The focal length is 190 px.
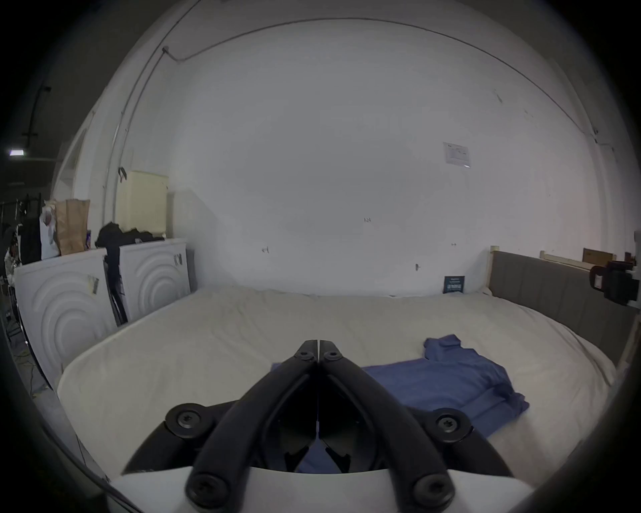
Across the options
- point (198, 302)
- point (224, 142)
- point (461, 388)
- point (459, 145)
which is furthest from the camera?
point (224, 142)

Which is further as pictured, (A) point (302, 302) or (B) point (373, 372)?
(A) point (302, 302)

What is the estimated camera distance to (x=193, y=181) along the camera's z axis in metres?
1.191

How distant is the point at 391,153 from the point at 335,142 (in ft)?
1.178

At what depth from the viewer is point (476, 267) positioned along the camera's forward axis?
1.055 meters

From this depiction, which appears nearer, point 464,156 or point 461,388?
point 461,388

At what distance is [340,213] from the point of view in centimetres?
111.4

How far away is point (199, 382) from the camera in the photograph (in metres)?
0.357

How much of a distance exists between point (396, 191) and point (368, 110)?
593mm

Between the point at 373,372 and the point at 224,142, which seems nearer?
the point at 373,372

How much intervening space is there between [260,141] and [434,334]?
4.797 ft

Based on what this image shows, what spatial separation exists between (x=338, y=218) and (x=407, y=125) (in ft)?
2.677

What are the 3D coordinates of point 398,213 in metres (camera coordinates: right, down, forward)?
(0.470, -0.270, 1.077)

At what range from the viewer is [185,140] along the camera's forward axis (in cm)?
115.3

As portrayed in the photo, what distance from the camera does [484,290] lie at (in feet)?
3.206

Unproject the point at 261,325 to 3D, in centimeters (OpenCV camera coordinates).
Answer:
(-23.5, 26.8, 69.7)

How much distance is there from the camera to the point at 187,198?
1213 millimetres

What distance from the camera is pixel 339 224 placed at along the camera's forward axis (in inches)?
44.21

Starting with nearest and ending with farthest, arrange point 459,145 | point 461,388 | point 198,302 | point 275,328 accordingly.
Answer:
point 461,388, point 275,328, point 198,302, point 459,145

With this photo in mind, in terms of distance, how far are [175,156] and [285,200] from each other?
116.9 cm

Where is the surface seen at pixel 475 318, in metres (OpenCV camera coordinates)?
(0.723, 0.285, 0.667)

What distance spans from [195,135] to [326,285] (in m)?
1.602

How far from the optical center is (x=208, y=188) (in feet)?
3.886
